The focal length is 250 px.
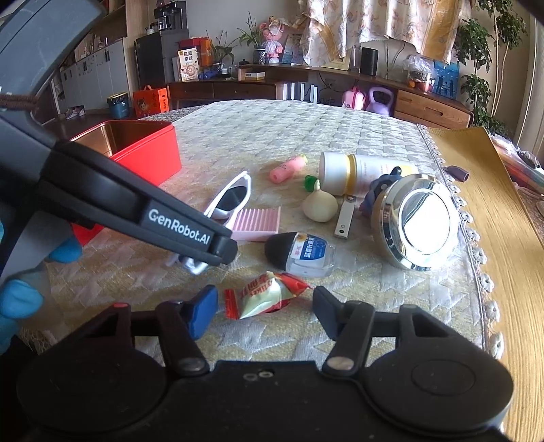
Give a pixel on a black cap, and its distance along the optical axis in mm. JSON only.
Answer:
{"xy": [280, 250], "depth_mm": 183}

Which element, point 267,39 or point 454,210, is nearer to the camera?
point 454,210

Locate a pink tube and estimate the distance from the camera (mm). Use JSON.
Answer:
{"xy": [287, 168], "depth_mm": 275}

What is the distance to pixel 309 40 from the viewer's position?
4.612 ft

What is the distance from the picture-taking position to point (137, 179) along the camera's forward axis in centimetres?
7.1

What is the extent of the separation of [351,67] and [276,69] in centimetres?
56.3

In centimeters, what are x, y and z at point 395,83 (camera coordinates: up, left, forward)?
(96.7, -84.2, 129.1)

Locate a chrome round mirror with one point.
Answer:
[417,222]

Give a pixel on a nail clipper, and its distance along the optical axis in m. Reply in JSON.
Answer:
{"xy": [345, 217], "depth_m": 0.222}

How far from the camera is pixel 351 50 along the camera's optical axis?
136.9cm

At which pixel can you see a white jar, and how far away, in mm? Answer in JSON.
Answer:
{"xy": [360, 171], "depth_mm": 227}

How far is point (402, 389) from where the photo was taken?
43 millimetres

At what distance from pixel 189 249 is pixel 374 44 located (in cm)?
196.8

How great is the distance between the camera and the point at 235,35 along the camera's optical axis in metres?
1.725

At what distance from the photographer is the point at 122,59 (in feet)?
6.606

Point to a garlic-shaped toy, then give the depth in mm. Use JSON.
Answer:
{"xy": [320, 204], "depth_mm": 215}

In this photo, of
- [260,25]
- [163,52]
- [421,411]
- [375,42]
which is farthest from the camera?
[163,52]

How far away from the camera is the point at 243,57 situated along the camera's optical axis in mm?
1827

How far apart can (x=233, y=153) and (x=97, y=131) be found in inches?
9.31

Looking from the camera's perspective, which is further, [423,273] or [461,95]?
[461,95]

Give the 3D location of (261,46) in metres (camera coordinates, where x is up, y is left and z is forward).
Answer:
(1.433, 0.041, 1.582)

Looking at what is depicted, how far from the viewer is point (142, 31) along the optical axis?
1902mm

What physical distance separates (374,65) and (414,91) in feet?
1.308
